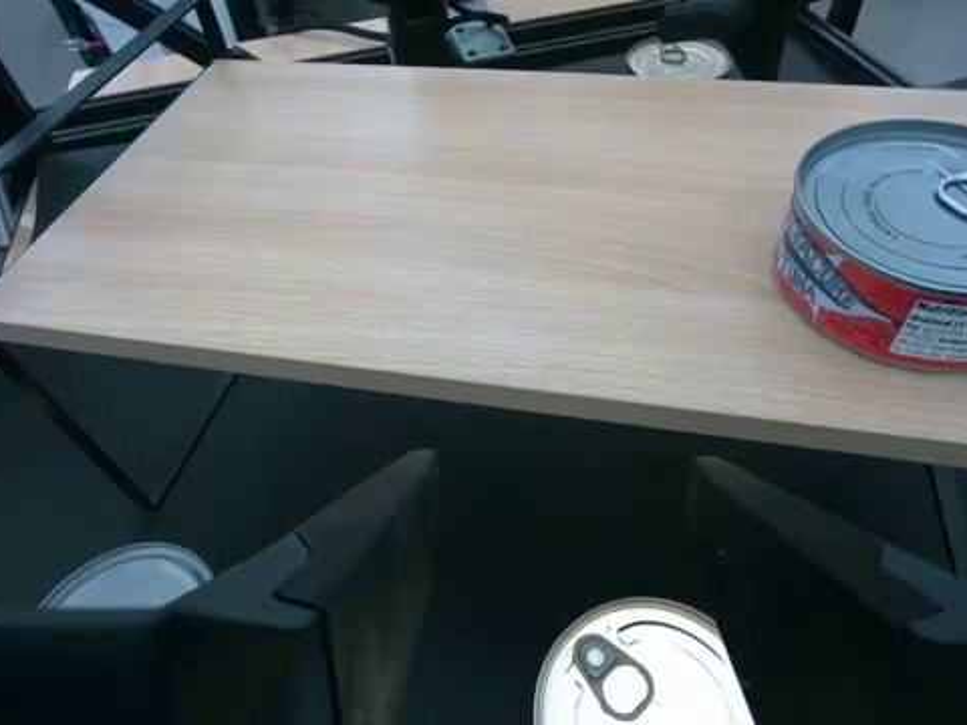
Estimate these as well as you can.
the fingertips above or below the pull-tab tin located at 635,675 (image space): above
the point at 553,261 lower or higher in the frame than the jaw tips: higher
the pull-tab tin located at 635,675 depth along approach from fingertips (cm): 9.2
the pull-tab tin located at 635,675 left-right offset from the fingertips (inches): right by 1.5
